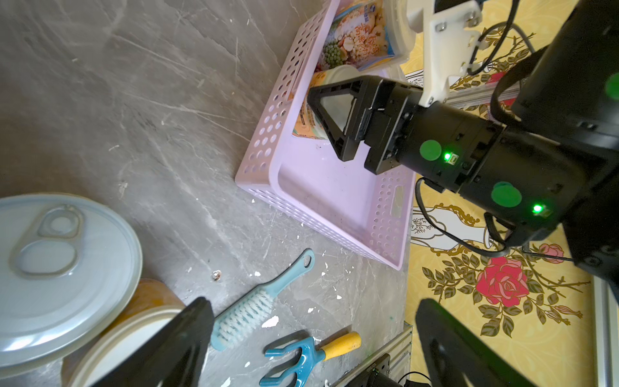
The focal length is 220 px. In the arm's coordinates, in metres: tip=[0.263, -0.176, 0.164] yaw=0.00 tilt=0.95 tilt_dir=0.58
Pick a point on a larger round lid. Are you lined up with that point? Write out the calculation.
Larger round lid: at (69, 247)
Where the gripper would land if lowered straight down: (180, 246)
Offset right in the image ≈ -0.070 m
Offset up in the image ≈ 0.023 m
Image right, in the arm's axes = (cos(yaw), sin(yaw)) = (cos(0.00), sin(0.00)) = (1.000, 0.000)
Image up, in the arm's axes = (-sin(yaw), cos(yaw)) = (0.000, 1.000)
Move = offset right · image right + offset up · image up = -0.070 · (1.000, 0.000) + 0.023 · (0.000, 1.000) = (-0.070, 0.023) m
New position = tip + move = (0.263, -0.176) + (-0.070, 0.023) = (0.193, -0.153) m
Length of the move = √((-0.070)² + 0.023²) = 0.074 m
Lined up (within 0.02 m)? 0.074 ≥ 0.02, so no
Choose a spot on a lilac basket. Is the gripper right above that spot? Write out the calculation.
Lilac basket: at (353, 204)
Where the gripper would land if lowered straight down: (180, 246)
Offset right in the image ≈ 0.303 m
Offset up in the image ≈ 0.017 m
Image right, in the arm's axes = (cos(yaw), sin(yaw)) = (cos(0.00), sin(0.00)) = (1.000, 0.000)
Image up, in the arm's axes = (-sin(yaw), cos(yaw)) = (0.000, 1.000)
Move = offset right · image right + offset up · image up = 0.303 · (1.000, 0.000) + 0.017 · (0.000, 1.000) = (0.303, 0.017) m
New position = tip + move = (0.263, -0.176) + (0.303, 0.017) = (0.566, -0.159) m
Length of the move = √(0.303² + 0.017²) = 0.303 m
Lined up (within 0.02 m)? 0.303 ≥ 0.02, so no
